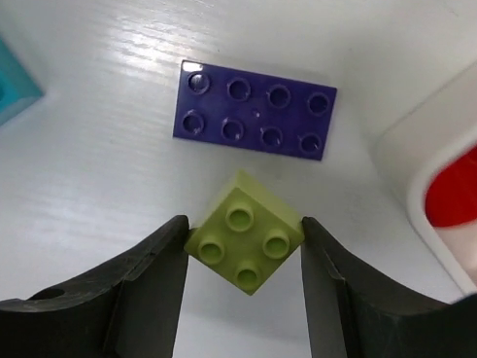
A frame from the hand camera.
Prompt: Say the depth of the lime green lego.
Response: around 13.3 centimetres

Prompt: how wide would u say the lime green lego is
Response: around 3.2 centimetres

